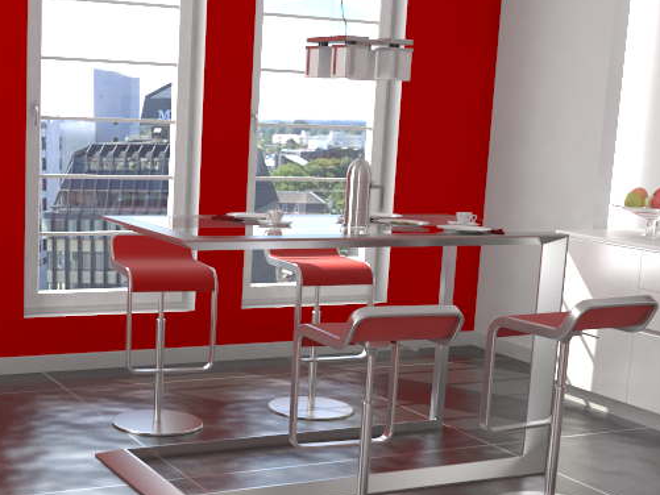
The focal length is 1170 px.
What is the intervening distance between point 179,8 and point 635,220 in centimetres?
279

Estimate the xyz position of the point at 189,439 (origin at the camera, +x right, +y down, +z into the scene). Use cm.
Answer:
(-62, 84, 507)

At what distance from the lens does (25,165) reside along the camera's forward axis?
19.6 ft

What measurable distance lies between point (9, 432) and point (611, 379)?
297 centimetres

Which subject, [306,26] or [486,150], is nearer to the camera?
[306,26]

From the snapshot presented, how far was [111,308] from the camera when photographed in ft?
21.2

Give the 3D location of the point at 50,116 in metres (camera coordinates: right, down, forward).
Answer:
(-1.48, -0.70, 6.12)

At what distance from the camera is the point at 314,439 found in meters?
5.16

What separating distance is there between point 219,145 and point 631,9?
94.8 inches

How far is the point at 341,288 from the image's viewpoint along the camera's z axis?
721cm

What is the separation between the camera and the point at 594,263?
6068 millimetres

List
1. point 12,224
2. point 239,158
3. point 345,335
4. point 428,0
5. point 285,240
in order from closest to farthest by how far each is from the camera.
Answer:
point 345,335 → point 285,240 → point 12,224 → point 239,158 → point 428,0

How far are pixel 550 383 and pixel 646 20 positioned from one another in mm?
2676

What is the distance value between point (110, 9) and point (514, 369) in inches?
122

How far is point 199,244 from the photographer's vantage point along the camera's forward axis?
400cm

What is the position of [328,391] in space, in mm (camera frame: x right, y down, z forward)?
(-7, 755, 6118)

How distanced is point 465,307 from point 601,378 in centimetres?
166

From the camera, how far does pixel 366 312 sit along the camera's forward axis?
11.9 feet

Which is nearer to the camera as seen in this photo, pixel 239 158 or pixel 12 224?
pixel 12 224

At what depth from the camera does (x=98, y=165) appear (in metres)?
6.30

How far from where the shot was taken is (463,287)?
755cm

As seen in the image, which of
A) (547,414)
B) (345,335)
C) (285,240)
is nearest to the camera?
(345,335)
